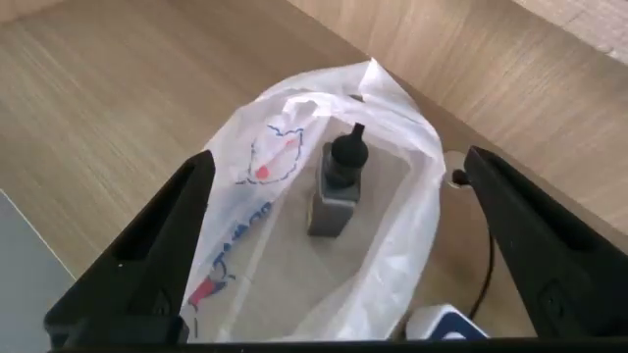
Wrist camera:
Question: Please compare the spot at column 440, row 33 and the spot at column 541, row 311 and say which is nearer to the camera. Reply in plain English.
Answer: It looks like the spot at column 541, row 311 is nearer.

Question: How much distance separates the camera from the spot at column 284, row 66? Reply in plain English.
Answer: Somewhere near 46.3 centimetres.

Question: Guess how far the spot at column 478, row 235 is from the lens. Reply in plain English.
Answer: That's 38.5 centimetres.

